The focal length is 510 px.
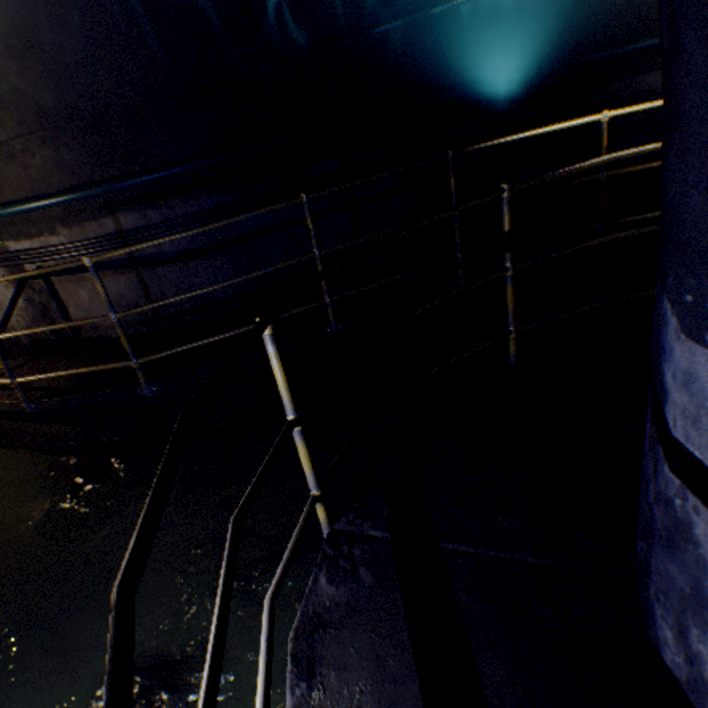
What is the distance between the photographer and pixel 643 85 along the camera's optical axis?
19.2ft

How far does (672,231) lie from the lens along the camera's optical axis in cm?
138

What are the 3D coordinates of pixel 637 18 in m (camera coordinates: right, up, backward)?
(2.82, 3.37, -5.55)

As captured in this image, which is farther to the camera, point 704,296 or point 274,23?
point 274,23

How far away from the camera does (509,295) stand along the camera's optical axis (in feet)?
11.6

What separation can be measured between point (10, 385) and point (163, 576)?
300 cm

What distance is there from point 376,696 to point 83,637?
2.69 metres

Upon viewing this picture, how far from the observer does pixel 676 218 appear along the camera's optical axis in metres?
1.33

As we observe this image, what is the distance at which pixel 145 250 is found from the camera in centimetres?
542

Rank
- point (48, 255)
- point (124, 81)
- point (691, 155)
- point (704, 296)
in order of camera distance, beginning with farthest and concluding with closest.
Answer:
1. point (48, 255)
2. point (124, 81)
3. point (704, 296)
4. point (691, 155)

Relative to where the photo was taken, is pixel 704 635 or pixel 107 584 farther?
pixel 107 584

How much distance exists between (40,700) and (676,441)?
391 centimetres

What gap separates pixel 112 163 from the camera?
4.96 m

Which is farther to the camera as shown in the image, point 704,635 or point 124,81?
point 124,81

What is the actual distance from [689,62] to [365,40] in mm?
4966

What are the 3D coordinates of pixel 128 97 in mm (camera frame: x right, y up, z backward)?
(-2127, 2366, -4688)

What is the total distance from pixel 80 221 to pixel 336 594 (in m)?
4.81

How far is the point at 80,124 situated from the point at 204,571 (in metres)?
4.22

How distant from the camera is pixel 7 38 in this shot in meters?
4.15

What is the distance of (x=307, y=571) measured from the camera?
3.50 meters

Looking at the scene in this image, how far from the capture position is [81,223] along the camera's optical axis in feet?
17.3

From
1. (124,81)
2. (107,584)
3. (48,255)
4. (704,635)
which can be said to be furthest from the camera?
(48,255)

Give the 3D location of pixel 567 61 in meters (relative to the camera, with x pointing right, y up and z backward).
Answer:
(2.19, 3.05, -5.68)
